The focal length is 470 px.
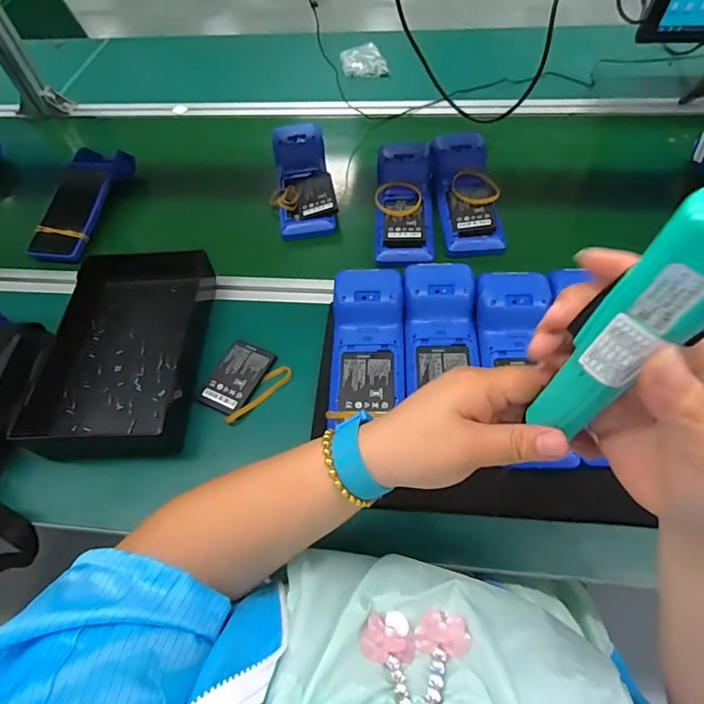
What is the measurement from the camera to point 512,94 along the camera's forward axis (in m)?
0.83

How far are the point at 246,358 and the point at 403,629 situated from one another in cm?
33.9

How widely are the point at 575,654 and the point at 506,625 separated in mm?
44

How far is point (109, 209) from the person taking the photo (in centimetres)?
72.3

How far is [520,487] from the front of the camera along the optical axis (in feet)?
1.59

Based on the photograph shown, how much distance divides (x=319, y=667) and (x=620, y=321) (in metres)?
0.25

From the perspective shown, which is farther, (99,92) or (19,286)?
(99,92)

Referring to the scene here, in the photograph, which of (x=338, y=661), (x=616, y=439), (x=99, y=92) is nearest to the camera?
(x=616, y=439)

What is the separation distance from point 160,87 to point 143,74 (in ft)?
0.13

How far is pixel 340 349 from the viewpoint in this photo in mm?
528

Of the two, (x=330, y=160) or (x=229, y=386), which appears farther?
(x=330, y=160)

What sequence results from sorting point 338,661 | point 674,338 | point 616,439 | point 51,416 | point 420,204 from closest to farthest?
point 674,338, point 616,439, point 338,661, point 51,416, point 420,204

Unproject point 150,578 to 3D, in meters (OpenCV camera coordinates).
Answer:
(-0.130, 0.147, 0.306)

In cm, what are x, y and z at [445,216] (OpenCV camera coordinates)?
(13.3, -19.5, 66.1)

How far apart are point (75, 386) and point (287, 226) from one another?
0.34m

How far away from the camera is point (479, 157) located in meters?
0.68

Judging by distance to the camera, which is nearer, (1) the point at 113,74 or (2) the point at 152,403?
(2) the point at 152,403

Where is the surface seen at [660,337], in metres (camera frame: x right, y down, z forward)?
(0.122, -0.006, 0.183)

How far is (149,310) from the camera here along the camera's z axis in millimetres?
602

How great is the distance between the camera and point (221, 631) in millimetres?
316

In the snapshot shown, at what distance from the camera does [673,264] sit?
6.46 inches

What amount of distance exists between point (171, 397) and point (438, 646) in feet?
1.23

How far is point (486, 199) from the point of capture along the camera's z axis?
656mm
